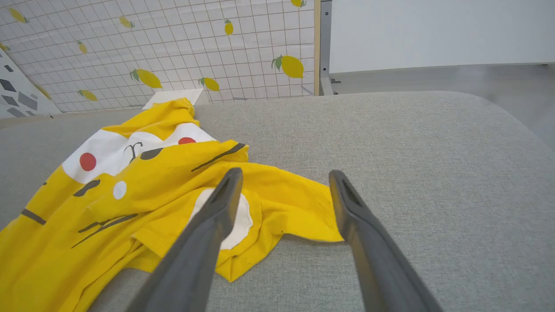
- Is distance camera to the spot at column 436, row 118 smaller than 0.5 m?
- yes
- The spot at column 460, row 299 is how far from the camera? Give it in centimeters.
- about 16.7 cm
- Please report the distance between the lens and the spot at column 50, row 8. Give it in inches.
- about 27.4 in
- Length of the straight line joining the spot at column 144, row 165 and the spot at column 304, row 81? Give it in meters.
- about 0.729 m
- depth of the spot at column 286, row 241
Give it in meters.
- about 0.201 m
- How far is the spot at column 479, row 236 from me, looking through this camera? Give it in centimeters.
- about 19.8 cm
